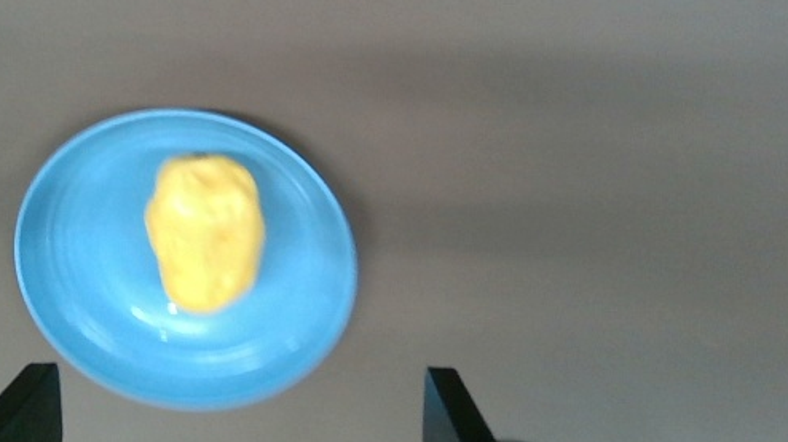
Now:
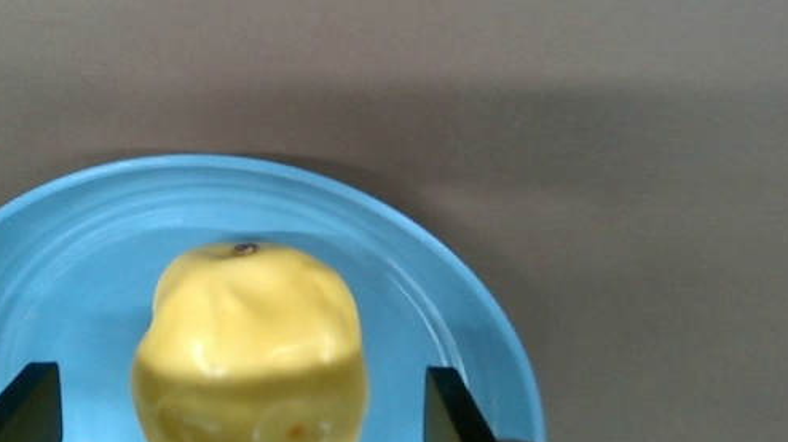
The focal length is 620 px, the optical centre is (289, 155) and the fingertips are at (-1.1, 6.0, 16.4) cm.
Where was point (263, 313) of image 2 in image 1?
[208, 184]
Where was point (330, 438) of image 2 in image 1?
[239, 241]
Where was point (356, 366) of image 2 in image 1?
[252, 211]
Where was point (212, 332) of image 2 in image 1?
[183, 192]
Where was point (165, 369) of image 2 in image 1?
[161, 210]
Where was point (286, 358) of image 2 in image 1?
[217, 204]
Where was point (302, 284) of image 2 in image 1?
[227, 172]
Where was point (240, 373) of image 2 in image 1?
[196, 211]
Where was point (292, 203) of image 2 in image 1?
[228, 135]
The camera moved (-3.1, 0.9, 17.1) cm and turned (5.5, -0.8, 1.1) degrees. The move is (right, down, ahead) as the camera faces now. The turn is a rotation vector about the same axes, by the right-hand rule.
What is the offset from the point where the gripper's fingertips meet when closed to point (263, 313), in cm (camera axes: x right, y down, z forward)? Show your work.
In image 1: (208, 184)
Lens distortion: small
With the camera's turn undone = (208, 184) rotated by (-5.5, 0.8, -1.1) degrees = (217, 245)
Disparity in y = 245 − 313 = -68 px
Pixels from centre = 245 − 155 = 90 px
Depth = (focal length × move down − pixels from centre × move ahead) ÷ disparity = (620 × 0.9 − 90 × 17.1) ÷ (-68) = (558 − 1539) ÷ (-68) = -981 ÷ (-68) = 14.4 cm
Right of the camera = (x − centre x) × depth ÷ focal length = (263 − 289) × 14.4 ÷ 620 = -0.6 cm
Down from the camera = (y − centre y) × depth ÷ focal length = (313 − 155) × 14.4 ÷ 620 = 3.7 cm
From the fingertips = (right, down, depth) − fingertips = (-0.6, 3.7, 14.4) − (-1.1, 6.0, 16.4) = (0.5, -2.3, -2.0) cm
Would the fingertips close on that exact spot? no
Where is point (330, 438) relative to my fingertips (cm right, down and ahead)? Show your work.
In image 1: (239, 241)
Lens distortion: small
With the camera's turn undone = (239, 241) rotated by (-5.5, 0.8, -1.1) degrees = (249, 303)
Disparity in y = 303 − 438 = -135 px
Pixels from centre = 303 − 155 = 148 px
Depth = (focal length × move down − pixels from centre × move ahead) ÷ disparity = (620 × 0.9 − 148 × 17.1) ÷ (-135) = (558 − 2530.8) ÷ (-135) = -1972.8 ÷ (-135) = 14.6 cm
Right of the camera = (x − centre x) × depth ÷ focal length = (330 − 289) × 14.6 ÷ 620 = 1.0 cm
Down from the camera = (y − centre y) × depth ÷ focal length = (438 − 155) × 14.6 ÷ 620 = 6.7 cm
From the fingertips = (right, down, depth) − fingertips = (1.0, 6.7, 14.6) − (-1.1, 6.0, 16.4) = (2.1, 0.7, -1.8) cm
Would the fingertips close on that exact spot? maybe
